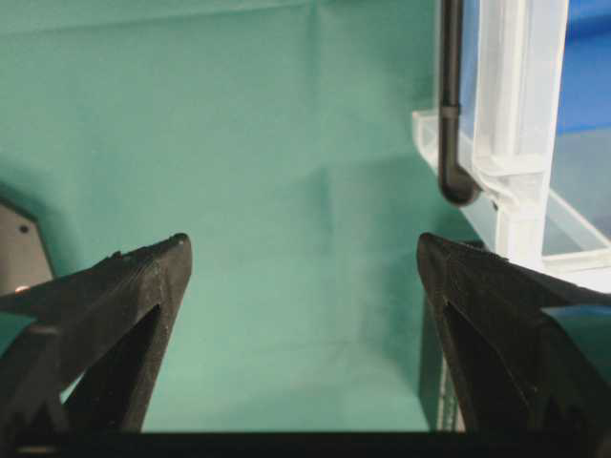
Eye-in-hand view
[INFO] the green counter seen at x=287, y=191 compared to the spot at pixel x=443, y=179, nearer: spot at pixel x=443, y=179
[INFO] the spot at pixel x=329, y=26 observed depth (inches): 13.8
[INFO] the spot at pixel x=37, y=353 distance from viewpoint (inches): 3.5
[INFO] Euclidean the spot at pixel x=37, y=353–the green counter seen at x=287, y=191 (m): 0.309
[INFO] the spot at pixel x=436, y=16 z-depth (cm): 35.7
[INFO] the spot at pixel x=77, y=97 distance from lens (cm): 35.3
